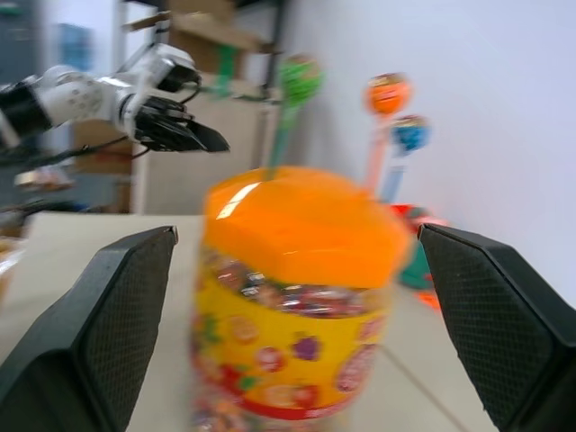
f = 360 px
nearer the camera, pixel [195, 317] or pixel [303, 378] - pixel [303, 378]
pixel [528, 349] depth (from camera) - 6.1 centimetres
farther-by pixel [93, 103] vs pixel [469, 319] - 33.3 centimetres
camera-to-pixel [315, 396] distance - 23.9 centimetres
pixel [130, 336] depth estimate - 7.1 centimetres
